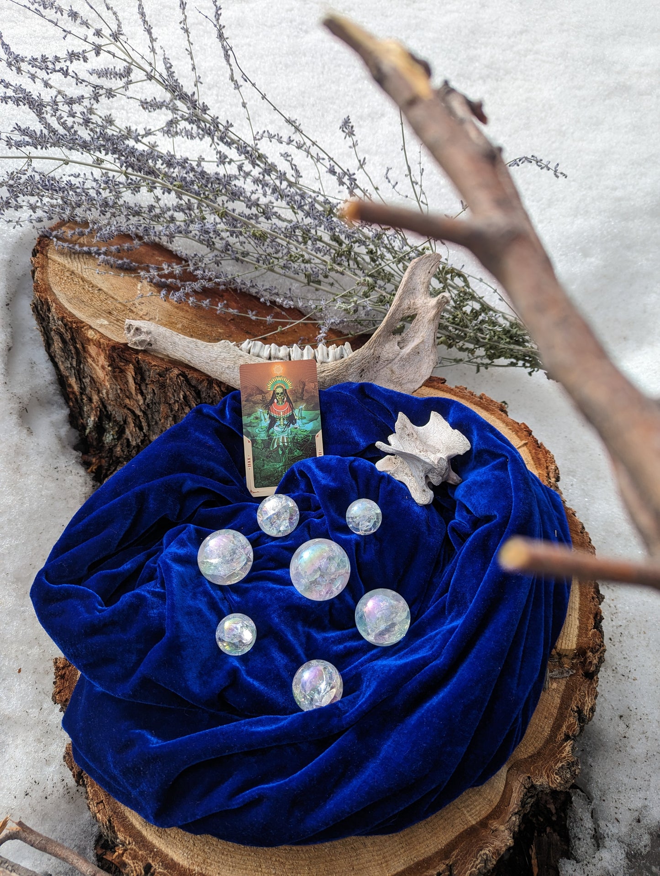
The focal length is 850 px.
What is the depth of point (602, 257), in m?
0.991
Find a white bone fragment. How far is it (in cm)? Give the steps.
Location: (358, 366)
Edges: (129, 345), (435, 332)
Span in the image = √((435 − 129)² + (345 − 332)²) = 306 px
Actual span ≈ 29.0 cm
Distance from the camera = focal length × actual span / span in the image = 850 × 29.0 / 306 = 80.6 cm
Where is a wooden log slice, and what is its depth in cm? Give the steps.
Location: (119, 373)
Edges: (45, 344), (356, 347)
Span in the image = √((356 − 45)² + (347 − 344)²) = 311 px
Actual span ≈ 30.8 cm
Distance from the camera = focal length × actual span / span in the image = 850 × 30.8 / 311 = 84.2 cm
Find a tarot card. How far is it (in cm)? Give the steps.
Location: (279, 421)
Edges: (266, 494), (287, 363)
Span in the image = √((287 − 266)² + (494 − 363)²) = 133 px
Actual span ≈ 12.1 cm
Distance from the camera = focal length × actual span / span in the image = 850 × 12.1 / 133 = 77.3 cm
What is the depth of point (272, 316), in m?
0.885
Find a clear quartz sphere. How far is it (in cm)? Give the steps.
Location: (382, 616)
Edges: (375, 590), (390, 644)
Span in the image = √((390 − 375)² + (644 − 590)²) = 56 px
Actual span ≈ 4.2 cm
Distance from the camera = focal length × actual span / span in the image = 850 × 4.2 / 56 = 63.8 cm
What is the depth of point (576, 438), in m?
0.947
